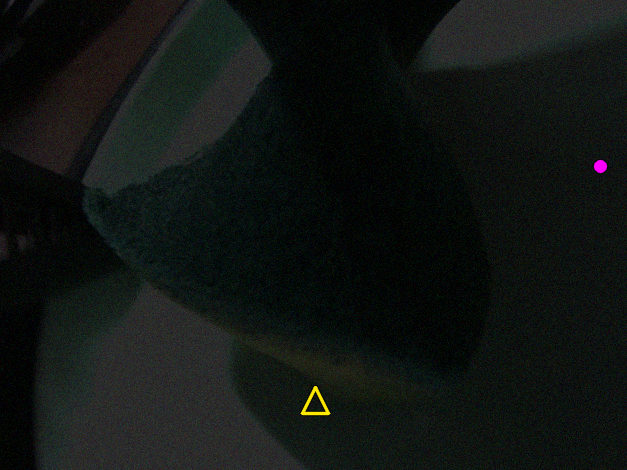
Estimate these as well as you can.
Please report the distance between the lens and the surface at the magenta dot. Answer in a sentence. In camera coordinates, the surface at the magenta dot has a depth of 2.8 inches.
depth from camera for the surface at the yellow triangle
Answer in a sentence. The camera depth at the surface at the yellow triangle is 3.4 inches.
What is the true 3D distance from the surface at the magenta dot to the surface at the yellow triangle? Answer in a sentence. The estimated distance from the surface at the yellow triangle to the surface at the magenta dot is 2.7 inches.
